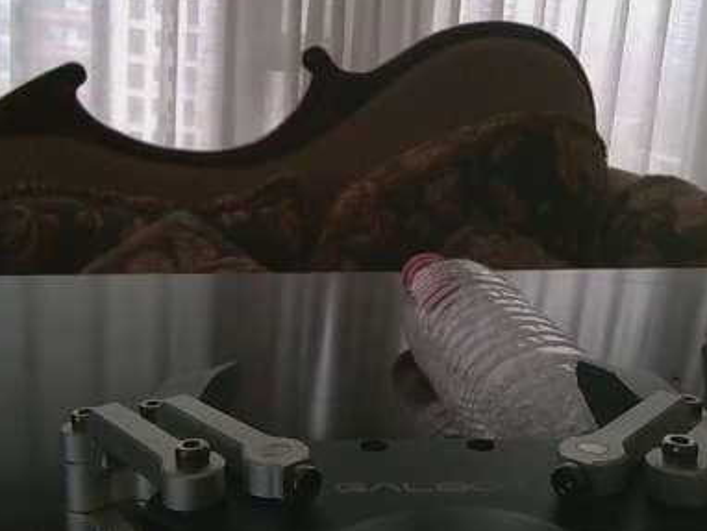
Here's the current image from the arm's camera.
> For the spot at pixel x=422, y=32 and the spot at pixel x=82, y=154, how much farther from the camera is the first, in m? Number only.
0.77
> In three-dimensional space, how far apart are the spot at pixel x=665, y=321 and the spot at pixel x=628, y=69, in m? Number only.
2.32
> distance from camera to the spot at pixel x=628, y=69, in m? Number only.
2.56
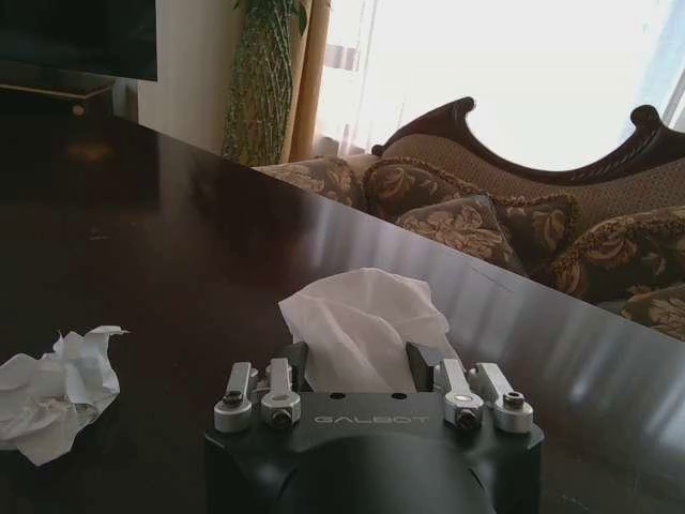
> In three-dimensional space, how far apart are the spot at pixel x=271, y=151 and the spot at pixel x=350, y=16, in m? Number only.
0.94
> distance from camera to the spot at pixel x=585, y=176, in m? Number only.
1.34
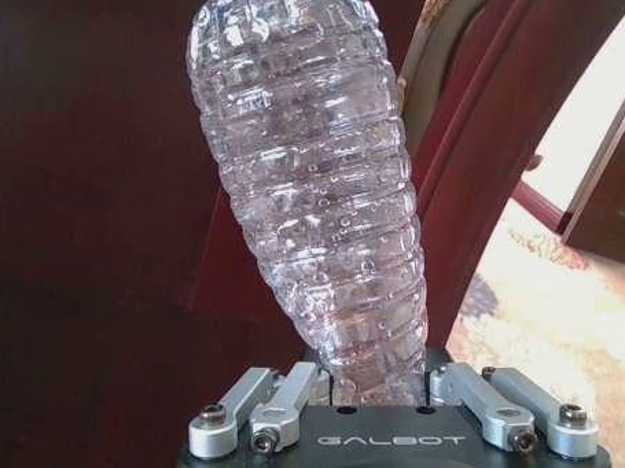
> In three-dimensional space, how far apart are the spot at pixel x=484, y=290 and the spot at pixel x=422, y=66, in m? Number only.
0.58
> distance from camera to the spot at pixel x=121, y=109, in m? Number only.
0.68
